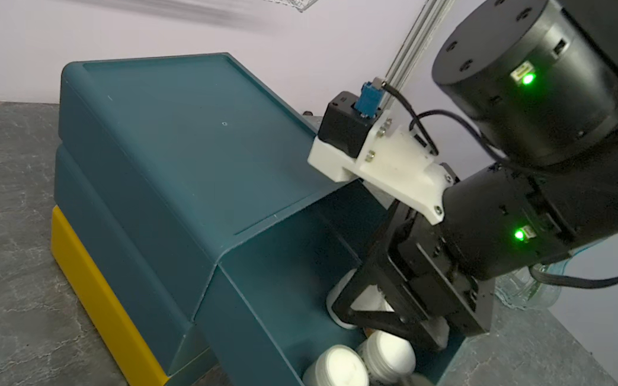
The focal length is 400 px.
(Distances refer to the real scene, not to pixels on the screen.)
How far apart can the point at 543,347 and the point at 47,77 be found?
872 millimetres

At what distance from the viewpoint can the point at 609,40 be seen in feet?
0.546

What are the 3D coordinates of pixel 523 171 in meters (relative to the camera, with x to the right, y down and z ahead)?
(0.099, -0.010, 0.204)

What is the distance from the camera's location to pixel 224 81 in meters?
0.375

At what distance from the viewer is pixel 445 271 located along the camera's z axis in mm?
247

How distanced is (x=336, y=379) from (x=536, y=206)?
14.3 centimetres

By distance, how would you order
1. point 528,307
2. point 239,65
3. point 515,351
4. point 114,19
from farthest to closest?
point 528,307 → point 515,351 → point 114,19 → point 239,65

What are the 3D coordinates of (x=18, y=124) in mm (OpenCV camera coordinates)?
(-418, -92, 517)

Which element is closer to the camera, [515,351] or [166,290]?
[166,290]

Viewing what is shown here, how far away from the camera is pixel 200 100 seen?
13.12 inches

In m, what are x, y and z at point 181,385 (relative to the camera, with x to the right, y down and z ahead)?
(-0.119, 0.165, 0.361)

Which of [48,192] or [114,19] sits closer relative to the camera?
[48,192]

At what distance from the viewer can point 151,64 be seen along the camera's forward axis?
0.339 m

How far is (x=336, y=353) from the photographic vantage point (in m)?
0.260

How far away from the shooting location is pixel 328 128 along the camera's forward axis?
0.247m

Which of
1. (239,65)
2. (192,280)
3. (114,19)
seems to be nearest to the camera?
(192,280)

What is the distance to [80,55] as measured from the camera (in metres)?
0.570

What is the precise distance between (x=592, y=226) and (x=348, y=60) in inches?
30.72

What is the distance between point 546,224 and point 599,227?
0.020m

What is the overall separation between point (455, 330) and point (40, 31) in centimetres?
61.5

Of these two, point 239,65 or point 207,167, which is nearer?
point 207,167

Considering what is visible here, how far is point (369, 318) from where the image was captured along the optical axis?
0.912ft

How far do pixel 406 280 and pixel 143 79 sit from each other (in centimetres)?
25.0
